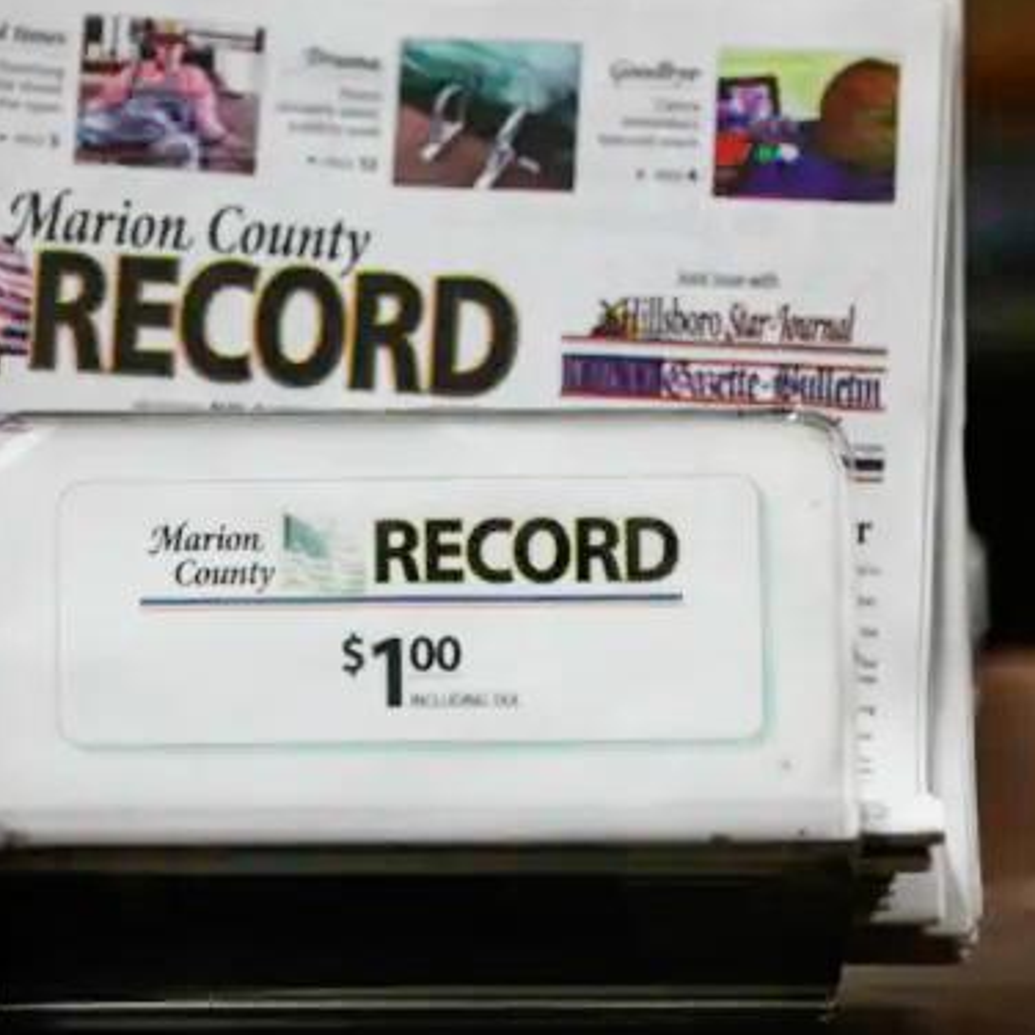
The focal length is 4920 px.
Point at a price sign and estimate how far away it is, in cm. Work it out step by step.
Pixel: (411, 609)
Opposite edges: (59, 615), (763, 609)
Span in pixels = √((763 - 59)² + (615 - 609)²) = 704 px
Actual span ≈ 15.0 cm
Depth = focal length × actual span / span in pixels = 4920 × 15.0 / 704 = 104.8 cm
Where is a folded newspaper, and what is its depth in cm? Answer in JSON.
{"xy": [295, 207], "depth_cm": 117.7}
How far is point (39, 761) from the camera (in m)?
1.028
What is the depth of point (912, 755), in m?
1.130
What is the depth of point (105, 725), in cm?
103.2
